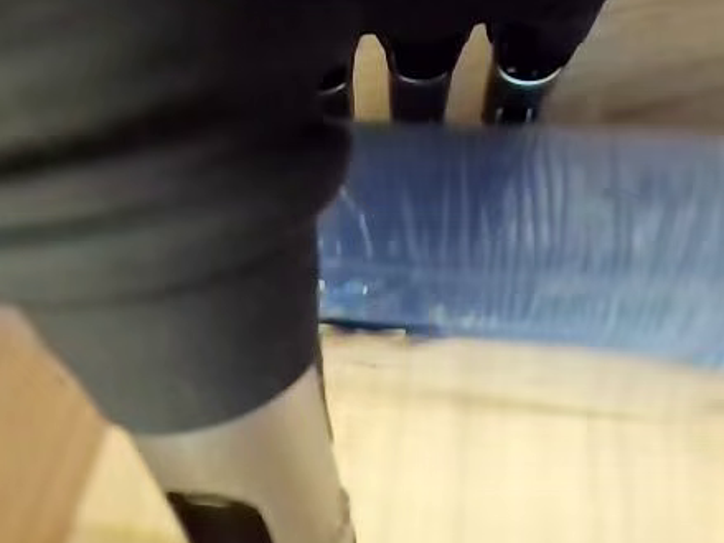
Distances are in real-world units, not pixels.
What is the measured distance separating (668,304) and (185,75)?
0.091 meters

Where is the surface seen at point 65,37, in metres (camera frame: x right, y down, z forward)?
(-0.024, -0.019, 0.043)

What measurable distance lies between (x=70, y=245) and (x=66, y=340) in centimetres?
1.4

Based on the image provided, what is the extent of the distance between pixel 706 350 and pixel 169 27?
10.1 cm

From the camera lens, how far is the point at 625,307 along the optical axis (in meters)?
0.096

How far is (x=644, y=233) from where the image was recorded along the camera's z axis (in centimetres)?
9.4

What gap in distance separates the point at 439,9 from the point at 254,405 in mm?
69

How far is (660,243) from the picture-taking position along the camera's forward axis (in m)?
0.094

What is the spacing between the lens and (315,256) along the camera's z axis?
0.216 feet

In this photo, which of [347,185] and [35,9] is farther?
[347,185]

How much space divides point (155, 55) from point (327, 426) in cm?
5.3

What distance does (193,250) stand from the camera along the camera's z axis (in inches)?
1.96

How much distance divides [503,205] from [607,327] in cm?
3.2

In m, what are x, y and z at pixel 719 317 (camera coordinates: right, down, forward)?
(0.066, 0.009, 0.093)

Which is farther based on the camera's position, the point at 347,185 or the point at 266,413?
the point at 347,185

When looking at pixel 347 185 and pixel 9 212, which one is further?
pixel 347 185

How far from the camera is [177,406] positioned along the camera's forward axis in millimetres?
59

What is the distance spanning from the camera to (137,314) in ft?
0.177

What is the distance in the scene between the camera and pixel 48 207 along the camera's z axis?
49mm

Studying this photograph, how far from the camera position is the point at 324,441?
72mm

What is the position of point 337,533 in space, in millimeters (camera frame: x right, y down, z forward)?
(-4, 42, 76)
